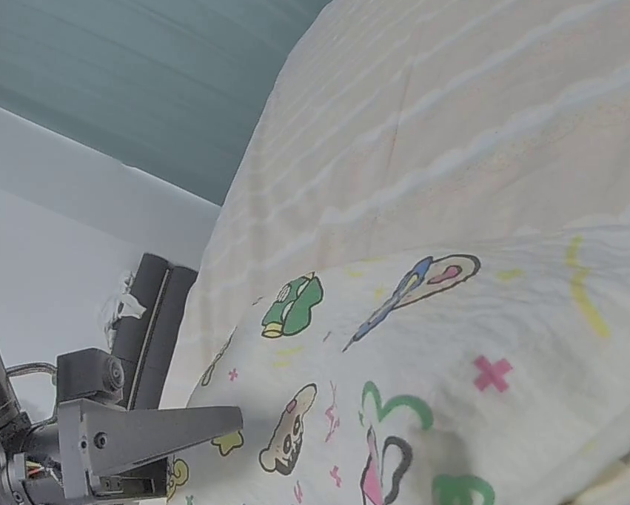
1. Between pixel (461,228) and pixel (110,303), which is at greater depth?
pixel (110,303)
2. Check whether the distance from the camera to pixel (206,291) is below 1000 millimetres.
yes
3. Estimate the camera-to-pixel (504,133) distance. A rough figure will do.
182 millimetres
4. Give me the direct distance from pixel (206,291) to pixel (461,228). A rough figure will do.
573 millimetres
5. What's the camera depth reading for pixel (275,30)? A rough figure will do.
1446 millimetres
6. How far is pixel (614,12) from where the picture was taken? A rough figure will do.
149 millimetres
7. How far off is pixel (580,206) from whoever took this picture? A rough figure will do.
123 millimetres
